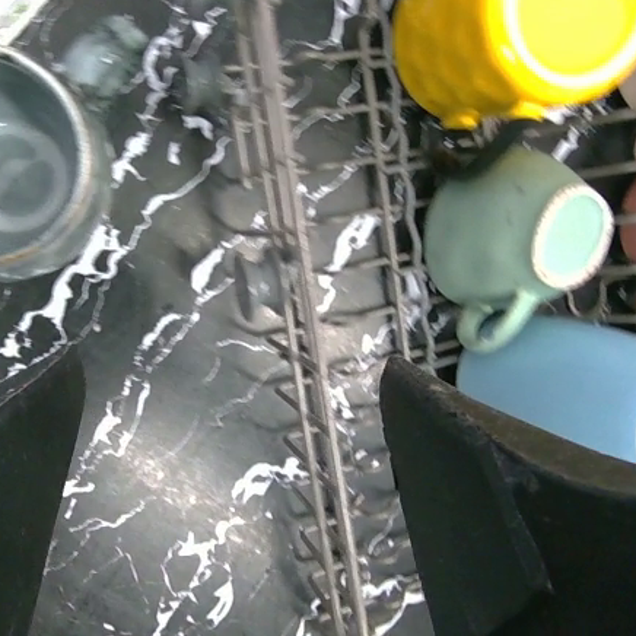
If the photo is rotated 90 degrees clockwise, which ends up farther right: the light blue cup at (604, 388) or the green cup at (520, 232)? the green cup
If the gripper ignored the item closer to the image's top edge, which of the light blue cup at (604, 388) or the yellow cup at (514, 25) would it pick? the light blue cup
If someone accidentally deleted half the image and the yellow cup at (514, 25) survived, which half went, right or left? left
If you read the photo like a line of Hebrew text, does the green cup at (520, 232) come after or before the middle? before
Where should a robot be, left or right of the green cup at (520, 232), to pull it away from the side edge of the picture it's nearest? left
